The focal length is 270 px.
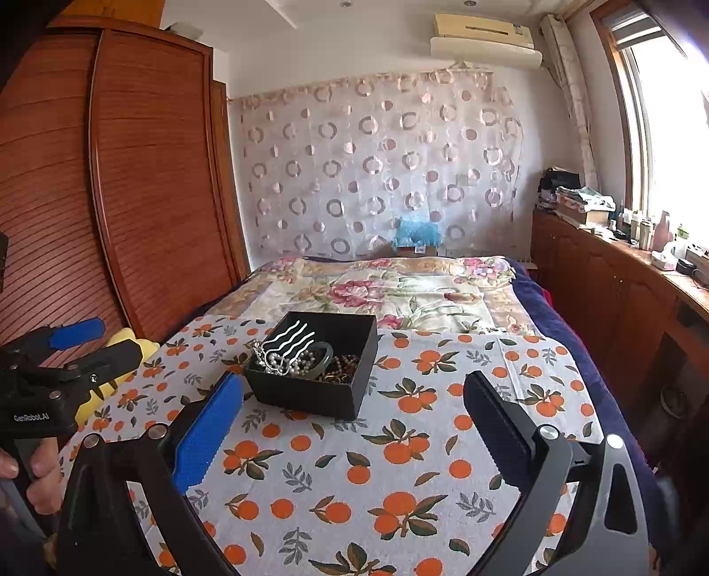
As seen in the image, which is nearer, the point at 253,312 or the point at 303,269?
the point at 253,312

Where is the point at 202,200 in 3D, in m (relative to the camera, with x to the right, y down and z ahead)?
(-0.732, -0.482, 1.124)

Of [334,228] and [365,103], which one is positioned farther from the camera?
[334,228]

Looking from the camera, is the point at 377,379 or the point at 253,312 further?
the point at 253,312

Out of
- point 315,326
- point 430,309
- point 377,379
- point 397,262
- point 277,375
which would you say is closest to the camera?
point 277,375

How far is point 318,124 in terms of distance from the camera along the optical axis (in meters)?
1.798

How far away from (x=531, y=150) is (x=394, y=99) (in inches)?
44.34

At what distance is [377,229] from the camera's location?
83.19 inches

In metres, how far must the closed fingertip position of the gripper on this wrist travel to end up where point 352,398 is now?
0.138

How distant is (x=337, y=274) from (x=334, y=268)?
0.087 m

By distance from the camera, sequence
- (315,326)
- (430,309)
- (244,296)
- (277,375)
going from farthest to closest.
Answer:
(244,296) → (430,309) → (315,326) → (277,375)

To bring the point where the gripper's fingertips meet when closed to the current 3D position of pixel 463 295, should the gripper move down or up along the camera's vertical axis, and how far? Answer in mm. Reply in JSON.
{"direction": "up", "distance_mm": 51}

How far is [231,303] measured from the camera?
110.3 centimetres

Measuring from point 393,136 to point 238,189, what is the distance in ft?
4.552

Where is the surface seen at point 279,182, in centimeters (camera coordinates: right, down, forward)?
(-61.0, -96.2, 206.2)

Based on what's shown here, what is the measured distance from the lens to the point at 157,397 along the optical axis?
30.8 centimetres

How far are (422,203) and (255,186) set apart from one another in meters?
1.399

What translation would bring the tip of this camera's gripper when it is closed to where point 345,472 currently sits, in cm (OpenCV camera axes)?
(-0.8, 12.5, 8.8)

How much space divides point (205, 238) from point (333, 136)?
1.281 meters

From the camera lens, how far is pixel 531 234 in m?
1.823

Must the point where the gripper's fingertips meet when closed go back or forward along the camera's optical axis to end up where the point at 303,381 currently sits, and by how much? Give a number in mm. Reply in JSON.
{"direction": "forward", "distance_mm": 129}

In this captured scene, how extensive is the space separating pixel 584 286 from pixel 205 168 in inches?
84.51

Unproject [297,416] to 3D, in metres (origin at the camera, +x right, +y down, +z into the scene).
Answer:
(-0.063, 0.132, 0.284)

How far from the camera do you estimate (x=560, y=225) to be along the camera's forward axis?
1.381 metres

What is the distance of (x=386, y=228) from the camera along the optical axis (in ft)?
6.893

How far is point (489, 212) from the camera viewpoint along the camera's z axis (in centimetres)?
183.3

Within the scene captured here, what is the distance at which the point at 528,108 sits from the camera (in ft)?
4.571
